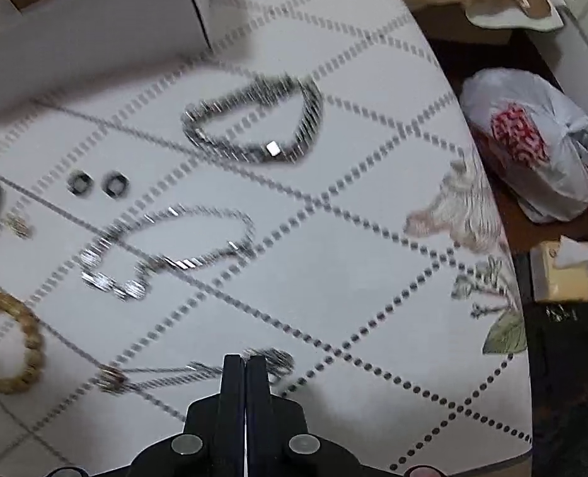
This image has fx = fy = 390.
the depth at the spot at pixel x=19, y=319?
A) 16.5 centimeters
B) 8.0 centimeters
A) 16.5 centimeters
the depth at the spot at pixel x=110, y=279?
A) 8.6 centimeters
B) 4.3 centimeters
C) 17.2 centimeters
C) 17.2 centimeters
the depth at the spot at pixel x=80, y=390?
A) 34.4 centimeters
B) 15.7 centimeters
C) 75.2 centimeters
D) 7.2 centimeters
B) 15.7 centimeters
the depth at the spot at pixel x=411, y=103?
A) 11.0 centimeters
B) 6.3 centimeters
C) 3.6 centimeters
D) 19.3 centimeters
D) 19.3 centimeters
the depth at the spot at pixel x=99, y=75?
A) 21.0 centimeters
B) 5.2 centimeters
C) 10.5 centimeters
A) 21.0 centimeters
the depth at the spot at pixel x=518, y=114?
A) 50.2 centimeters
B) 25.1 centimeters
A) 50.2 centimeters
